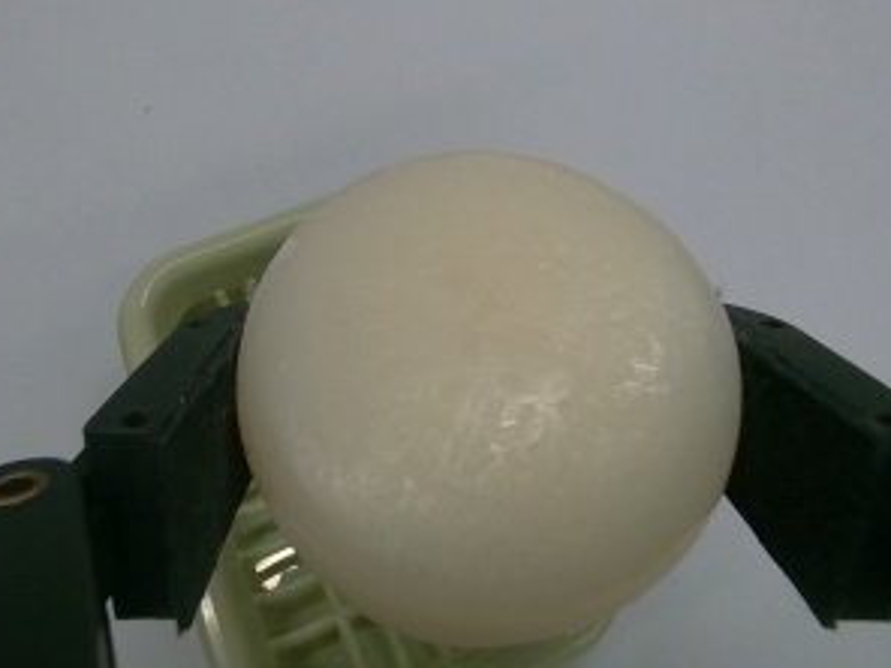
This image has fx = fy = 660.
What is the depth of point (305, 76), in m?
0.241
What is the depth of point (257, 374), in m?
0.078
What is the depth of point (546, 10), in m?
0.258
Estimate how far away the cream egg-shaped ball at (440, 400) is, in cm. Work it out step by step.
Actual span ≈ 5.9 cm
Edges: (239, 400), (738, 400)
Span in the image = 738 - 239 = 499 px
Distance from the camera = focal length · actual span / span in the image = 660 · 5.9 / 499 = 7.8 cm
